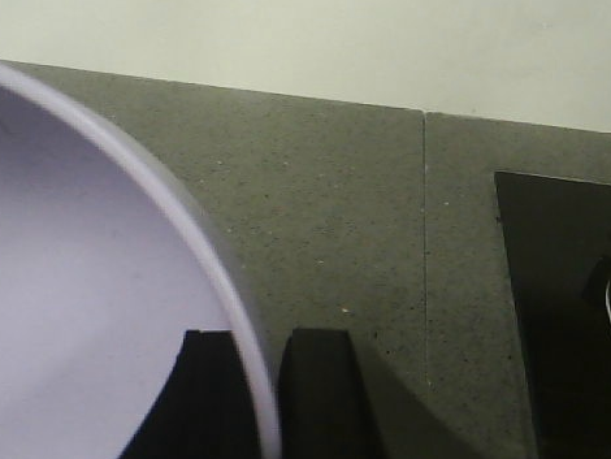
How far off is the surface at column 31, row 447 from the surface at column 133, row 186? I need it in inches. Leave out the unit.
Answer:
2.8
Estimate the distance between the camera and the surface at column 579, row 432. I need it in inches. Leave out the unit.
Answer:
14.8
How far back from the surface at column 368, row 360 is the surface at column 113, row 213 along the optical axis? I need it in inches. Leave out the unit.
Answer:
1.1
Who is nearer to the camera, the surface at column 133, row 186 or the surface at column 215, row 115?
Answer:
surface at column 133, row 186
